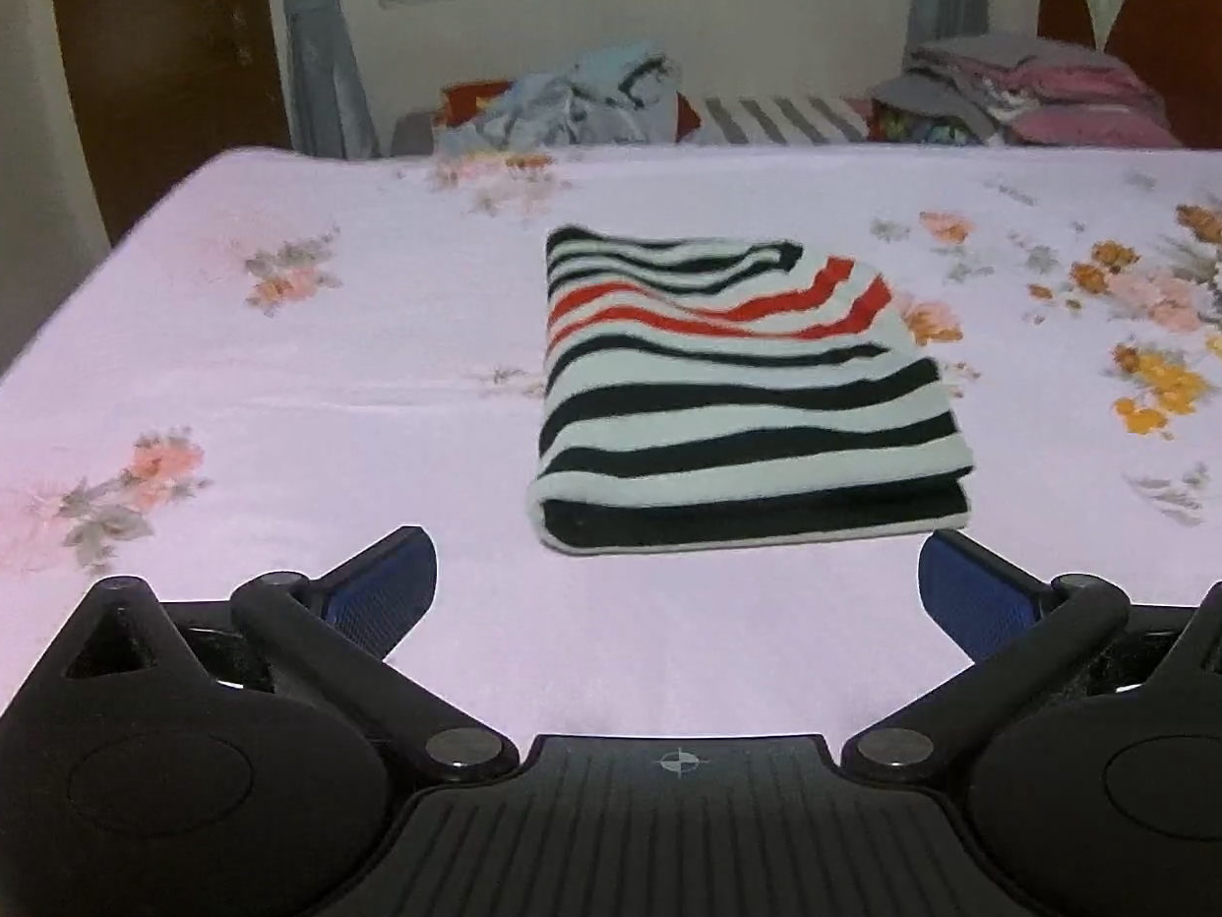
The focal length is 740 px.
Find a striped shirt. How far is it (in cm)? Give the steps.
Location: (727, 390)
Endpoints: (546, 387), (950, 412)
Span in the image = sqrt((950 - 546)^2 + (412 - 387)^2) = 405 px
True span ≈ 23.6 cm
Depth = focal length * true span / span in the image = 740 * 23.6 / 405 = 43.1 cm
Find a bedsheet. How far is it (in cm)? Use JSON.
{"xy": [300, 363], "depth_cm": 45.6}
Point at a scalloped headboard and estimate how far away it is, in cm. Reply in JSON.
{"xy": [1191, 30], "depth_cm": 134.8}
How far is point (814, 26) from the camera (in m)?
2.005
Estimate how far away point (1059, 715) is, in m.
0.061
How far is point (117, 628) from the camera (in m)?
0.070
